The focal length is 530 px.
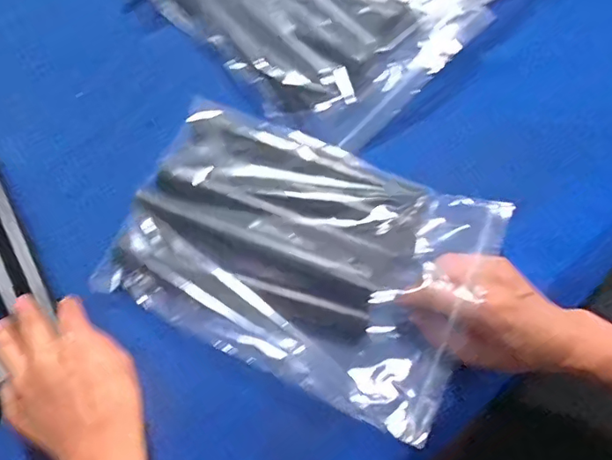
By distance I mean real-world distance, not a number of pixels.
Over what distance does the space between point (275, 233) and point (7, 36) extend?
0.383m

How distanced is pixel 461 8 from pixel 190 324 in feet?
1.260

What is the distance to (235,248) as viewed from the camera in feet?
1.513

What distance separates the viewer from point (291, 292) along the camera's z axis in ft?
1.479

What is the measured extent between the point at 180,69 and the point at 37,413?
351 millimetres

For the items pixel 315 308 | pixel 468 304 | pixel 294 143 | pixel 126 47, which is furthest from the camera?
pixel 126 47

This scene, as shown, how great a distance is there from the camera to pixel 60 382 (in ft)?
1.231

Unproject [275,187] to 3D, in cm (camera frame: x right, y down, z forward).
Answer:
(-2.7, -3.7, 48.1)

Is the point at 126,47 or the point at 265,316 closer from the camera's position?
the point at 265,316

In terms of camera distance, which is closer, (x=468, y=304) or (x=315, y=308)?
(x=468, y=304)

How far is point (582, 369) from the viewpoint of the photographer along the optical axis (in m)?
0.396

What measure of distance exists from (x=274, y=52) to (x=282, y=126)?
0.080m

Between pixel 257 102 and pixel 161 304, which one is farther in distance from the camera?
pixel 257 102

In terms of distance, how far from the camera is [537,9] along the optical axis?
59.9cm

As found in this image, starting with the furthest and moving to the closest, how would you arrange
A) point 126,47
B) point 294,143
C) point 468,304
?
1. point 126,47
2. point 294,143
3. point 468,304

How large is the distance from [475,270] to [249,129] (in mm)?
243

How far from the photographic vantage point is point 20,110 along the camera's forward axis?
0.559m

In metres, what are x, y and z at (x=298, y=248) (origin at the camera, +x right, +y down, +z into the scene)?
(-0.006, 0.018, 0.461)

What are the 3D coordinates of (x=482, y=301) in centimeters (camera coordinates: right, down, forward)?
(13.0, 5.4, 38.2)

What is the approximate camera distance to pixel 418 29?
0.516 m

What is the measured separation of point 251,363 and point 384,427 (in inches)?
4.71

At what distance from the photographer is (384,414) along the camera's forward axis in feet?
1.323

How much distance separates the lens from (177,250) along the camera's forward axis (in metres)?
0.458
